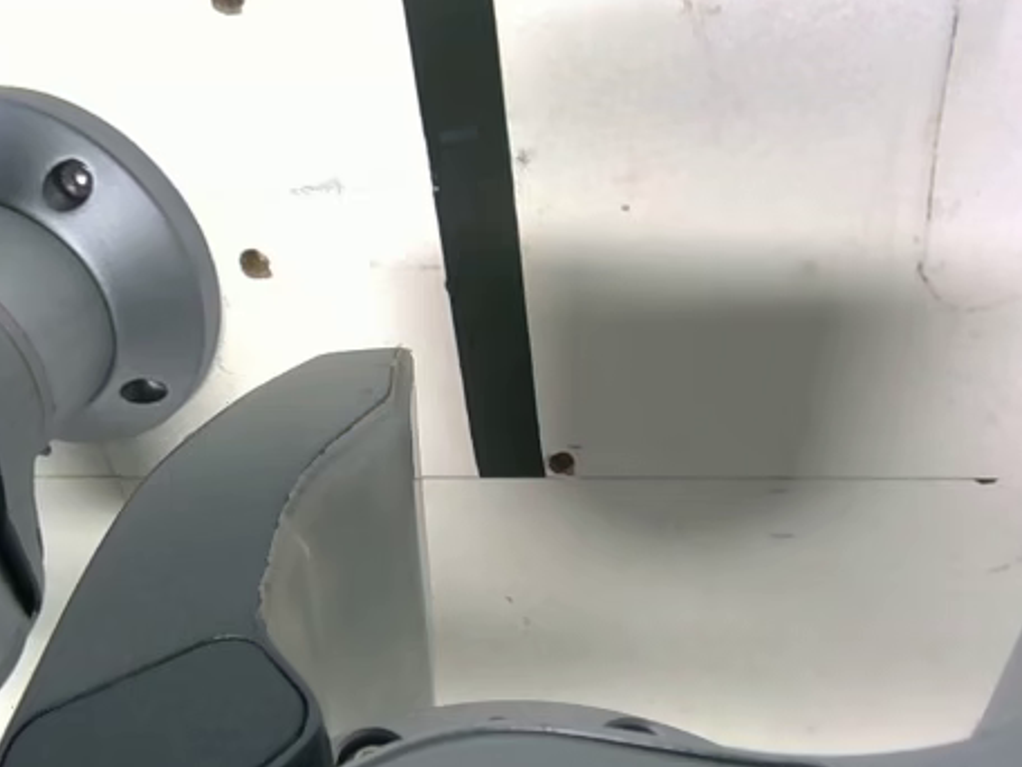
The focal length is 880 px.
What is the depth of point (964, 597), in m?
0.254
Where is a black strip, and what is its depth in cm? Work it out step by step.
Pixel: (471, 191)
Endpoints: (434, 195), (514, 186)
Span in pixels = √((514 - 434)² + (195 - 186)²) = 81 px
True span ≈ 2.0 cm
Depth = focal length · true span / span in pixels = 880 · 2.0 / 81 = 21.7 cm
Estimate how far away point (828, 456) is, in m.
0.237
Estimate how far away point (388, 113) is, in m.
0.208
